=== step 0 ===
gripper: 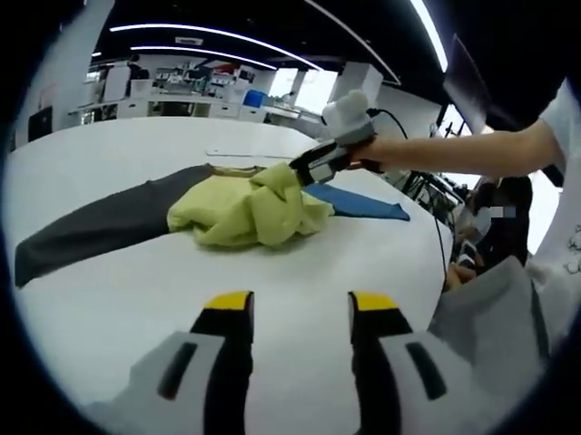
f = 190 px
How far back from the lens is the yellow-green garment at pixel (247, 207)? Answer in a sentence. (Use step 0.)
The estimated depth of the yellow-green garment at pixel (247, 207) from the camera is 0.233 m.

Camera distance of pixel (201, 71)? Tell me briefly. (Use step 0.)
The depth of pixel (201, 71) is 4.227 m.

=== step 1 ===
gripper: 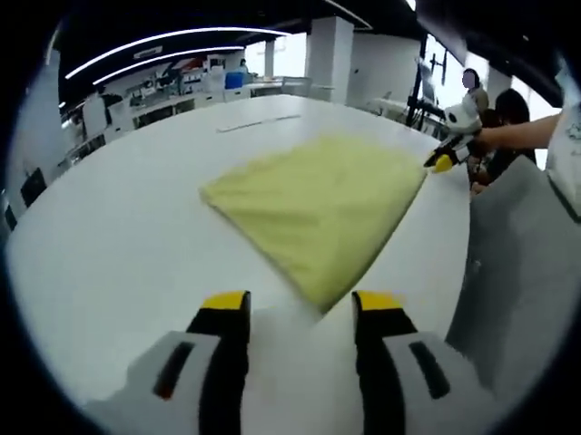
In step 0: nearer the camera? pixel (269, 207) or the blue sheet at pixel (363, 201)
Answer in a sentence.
Of pixel (269, 207) and the blue sheet at pixel (363, 201), the lower depth value goes to pixel (269, 207).

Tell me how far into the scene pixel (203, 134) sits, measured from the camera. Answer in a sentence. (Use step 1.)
The estimated depth of pixel (203, 134) from the camera is 0.451 m.

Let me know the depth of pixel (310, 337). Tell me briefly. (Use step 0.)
The distance between the lens and pixel (310, 337) is 0.162 m.

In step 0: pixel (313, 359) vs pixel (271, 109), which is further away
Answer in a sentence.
Ranking pixel (313, 359) and pixel (271, 109) by depth, the farther comes out as pixel (271, 109).

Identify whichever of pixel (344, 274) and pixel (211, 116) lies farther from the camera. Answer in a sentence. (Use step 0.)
From the camera's viewpoint, the farther of pixel (344, 274) and pixel (211, 116) is pixel (211, 116).

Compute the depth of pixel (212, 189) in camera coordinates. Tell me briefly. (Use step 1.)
The camera sees pixel (212, 189) at a depth of 0.240 m.

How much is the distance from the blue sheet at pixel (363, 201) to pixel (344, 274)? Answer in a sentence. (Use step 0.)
In the real scene, the blue sheet at pixel (363, 201) and pixel (344, 274) are separated by 0.301 m, point to point.

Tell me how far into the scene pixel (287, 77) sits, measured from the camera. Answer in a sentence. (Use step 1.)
The distance between the camera and pixel (287, 77) comes out to 2.391 m.

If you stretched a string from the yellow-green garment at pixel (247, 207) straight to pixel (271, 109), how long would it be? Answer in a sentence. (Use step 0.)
The yellow-green garment at pixel (247, 207) and pixel (271, 109) sit about 3.026 m from each other.

